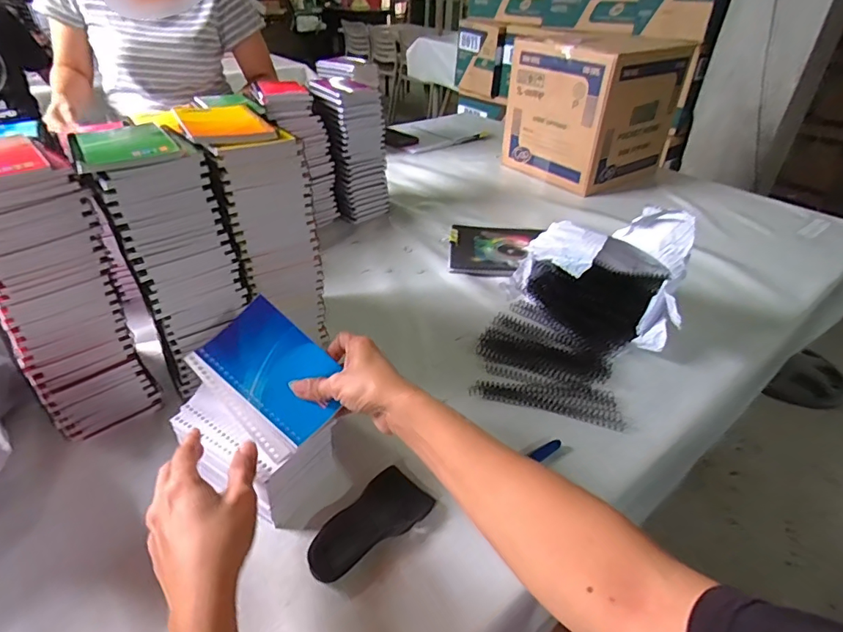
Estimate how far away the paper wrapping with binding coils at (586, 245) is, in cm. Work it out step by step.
Endpoints: (512, 277), (683, 277)
True span ≈ 23.3 cm
Span in pixels = 683 − 512 = 171 px
Focal length ≈ 480 px
Depth = focal length × true span / span in pixels = 480 × 23.3 / 171 = 65.4 cm
